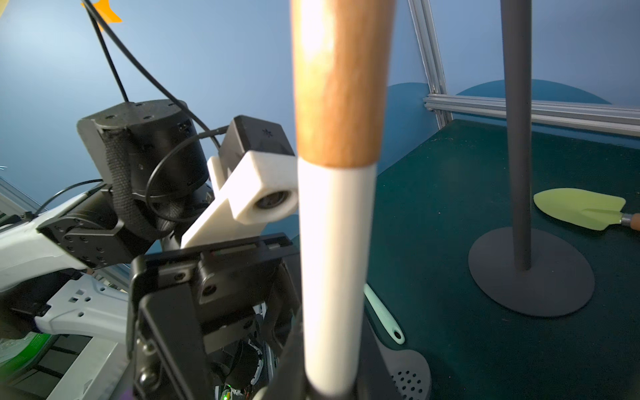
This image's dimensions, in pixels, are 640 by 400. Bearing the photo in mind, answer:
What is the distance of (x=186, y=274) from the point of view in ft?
0.42

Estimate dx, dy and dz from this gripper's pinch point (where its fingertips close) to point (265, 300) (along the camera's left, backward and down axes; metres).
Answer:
(0.044, -0.066, 0.024)

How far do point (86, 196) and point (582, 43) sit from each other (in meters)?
0.74

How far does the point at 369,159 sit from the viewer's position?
0.04 m

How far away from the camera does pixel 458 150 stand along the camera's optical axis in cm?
60.9

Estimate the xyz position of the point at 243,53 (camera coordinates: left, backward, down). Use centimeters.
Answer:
(17.9, -51.7, -28.7)

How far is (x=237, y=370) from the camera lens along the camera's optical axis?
0.39m

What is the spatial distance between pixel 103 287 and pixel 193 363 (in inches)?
12.35

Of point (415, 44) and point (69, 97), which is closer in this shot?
point (69, 97)

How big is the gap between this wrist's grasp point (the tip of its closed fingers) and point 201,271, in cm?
8.0

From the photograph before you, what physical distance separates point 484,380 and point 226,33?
0.72m

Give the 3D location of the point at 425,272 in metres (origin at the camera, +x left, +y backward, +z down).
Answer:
(-0.193, -0.411, 0.146)

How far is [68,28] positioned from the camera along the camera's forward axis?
1.391 feet

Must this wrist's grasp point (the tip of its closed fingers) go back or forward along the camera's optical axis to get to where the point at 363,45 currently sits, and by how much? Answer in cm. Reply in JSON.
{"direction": "back", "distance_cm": 6.1}

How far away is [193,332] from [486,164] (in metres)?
0.63

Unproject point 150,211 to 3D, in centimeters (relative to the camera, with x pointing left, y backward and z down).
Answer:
(14.1, -18.5, 1.9)

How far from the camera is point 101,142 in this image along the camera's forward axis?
16.9 cm

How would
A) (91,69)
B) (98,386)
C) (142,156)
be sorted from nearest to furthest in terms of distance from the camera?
(142,156), (91,69), (98,386)

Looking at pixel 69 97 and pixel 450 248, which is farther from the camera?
pixel 69 97

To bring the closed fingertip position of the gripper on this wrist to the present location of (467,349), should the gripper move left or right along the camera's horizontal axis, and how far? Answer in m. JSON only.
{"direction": "right", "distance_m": 0.197}

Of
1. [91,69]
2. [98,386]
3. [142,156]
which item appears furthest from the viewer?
[98,386]

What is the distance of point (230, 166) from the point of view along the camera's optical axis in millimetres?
139

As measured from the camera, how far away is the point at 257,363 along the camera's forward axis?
0.42 m

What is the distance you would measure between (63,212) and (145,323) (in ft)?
0.59

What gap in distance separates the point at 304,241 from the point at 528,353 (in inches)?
15.46

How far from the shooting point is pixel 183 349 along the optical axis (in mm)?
103
